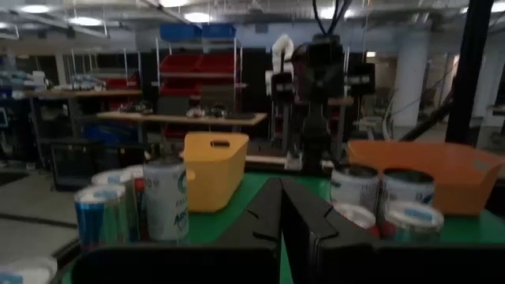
How far is the white can @ x=163, y=170 in front of your fingers, counting only the direction they point?
Answer: The approach-axis offset between the TCP and the white can @ x=163, y=170 is 202 millimeters.
In the approach direction, what's the distance between the fingertips and the red can @ x=357, y=213?
Answer: Moving straight along its axis, the tool tip reaches the level of the red can @ x=357, y=213 after 143 millimeters.
Relative to the claw's center line in the wrist camera, how far up or down is the red can @ x=357, y=213?
Answer: Viewed through the wrist-mounted camera, the red can @ x=357, y=213 is displaced vertically from the gripper's boresight by 112 millimeters down.
lateral offset of the white can @ x=163, y=170 from the gripper fingers?
Answer: The side offset from the fingertips to the white can @ x=163, y=170 works out to 128 millimeters left.
How far is the red can @ x=357, y=213 laterally from where the fingertips are?
Answer: To line the gripper up with the red can @ x=357, y=213, it needs to move 103 millimeters right.
